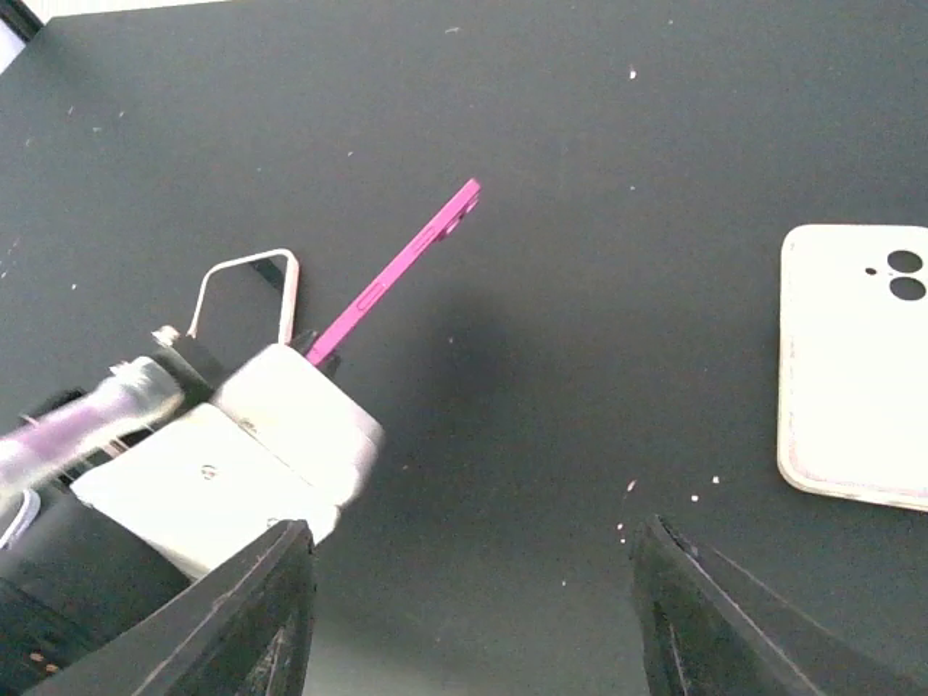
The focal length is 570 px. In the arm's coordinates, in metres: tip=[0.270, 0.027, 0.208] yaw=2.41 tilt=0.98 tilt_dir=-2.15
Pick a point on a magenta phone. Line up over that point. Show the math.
Magenta phone: at (466, 199)
Where the gripper would land: (568, 625)
Gap right in the image: about -0.032 m
Gap up in the image: about 0.205 m
Image right, in the arm's axes = (cos(yaw), sin(yaw)) = (cos(2.41), sin(2.41)) = (-0.744, 0.668)
Image up, in the arm's axes = (-sin(yaw), cos(yaw)) = (-0.668, -0.744)
Move = gap right * image right + gap up * image up = -0.032 * (-0.744, 0.668) + 0.205 * (-0.668, -0.744) = (-0.113, -0.174) m
New position = tip + move = (0.270, 0.027) + (-0.113, -0.174) = (0.157, -0.147) m
Length of the move = sqrt((-0.113)^2 + (-0.174)^2) = 0.207 m
Already lined up (within 0.02 m)? 0.207 >= 0.02, so no
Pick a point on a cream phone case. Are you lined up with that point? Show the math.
Cream phone case: at (851, 438)
Where the gripper would land: (568, 625)
Gap right in the image: about 0.141 m
Gap up in the image: about 0.078 m
Image right, in the arm's axes = (cos(yaw), sin(yaw)) = (cos(2.41), sin(2.41)) = (-0.744, 0.668)
Image up, in the arm's axes = (-sin(yaw), cos(yaw)) = (-0.668, -0.744)
Move = gap right * image right + gap up * image up = 0.141 * (-0.744, 0.668) + 0.078 * (-0.668, -0.744) = (-0.157, 0.036) m
New position = tip + move = (0.270, 0.027) + (-0.157, 0.036) = (0.113, 0.063) m
Length of the move = sqrt((-0.157)^2 + 0.036^2) = 0.161 m
Lined up (within 0.02 m)? 0.161 >= 0.02, so no
